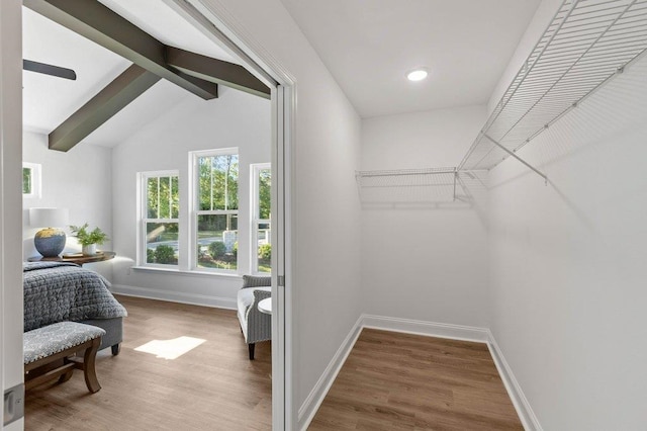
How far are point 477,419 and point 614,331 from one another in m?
1.26

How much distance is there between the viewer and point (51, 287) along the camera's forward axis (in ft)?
7.71

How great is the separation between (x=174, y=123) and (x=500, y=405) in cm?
504

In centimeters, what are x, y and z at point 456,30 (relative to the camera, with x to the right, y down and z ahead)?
(82, -114, 180)

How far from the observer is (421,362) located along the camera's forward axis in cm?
257

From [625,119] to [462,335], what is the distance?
2.64 m

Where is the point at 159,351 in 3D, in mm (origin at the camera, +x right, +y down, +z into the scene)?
(-1600, 1324, 2838)

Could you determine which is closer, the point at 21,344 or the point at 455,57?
the point at 21,344

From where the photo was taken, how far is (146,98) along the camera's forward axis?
4.09m

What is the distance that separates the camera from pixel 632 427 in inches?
36.8

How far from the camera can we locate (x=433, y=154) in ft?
10.3

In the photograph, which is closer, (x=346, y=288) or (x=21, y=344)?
(x=21, y=344)

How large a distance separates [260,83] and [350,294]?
2.25 meters

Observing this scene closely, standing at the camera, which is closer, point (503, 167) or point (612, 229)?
point (612, 229)

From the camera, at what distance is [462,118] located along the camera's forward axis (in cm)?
304

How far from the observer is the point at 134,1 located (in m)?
2.18

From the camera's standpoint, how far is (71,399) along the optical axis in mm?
2107

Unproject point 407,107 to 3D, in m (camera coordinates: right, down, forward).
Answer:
(0.89, -1.14, 3.07)

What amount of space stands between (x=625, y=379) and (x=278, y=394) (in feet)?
4.87

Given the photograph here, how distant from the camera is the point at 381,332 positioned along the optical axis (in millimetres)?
3227

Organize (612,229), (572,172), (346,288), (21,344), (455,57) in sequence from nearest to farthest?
(21,344) < (612,229) < (572,172) < (455,57) < (346,288)

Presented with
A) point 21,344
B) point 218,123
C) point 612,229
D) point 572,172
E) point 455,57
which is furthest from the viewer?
point 218,123

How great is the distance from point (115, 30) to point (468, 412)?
4.06 meters
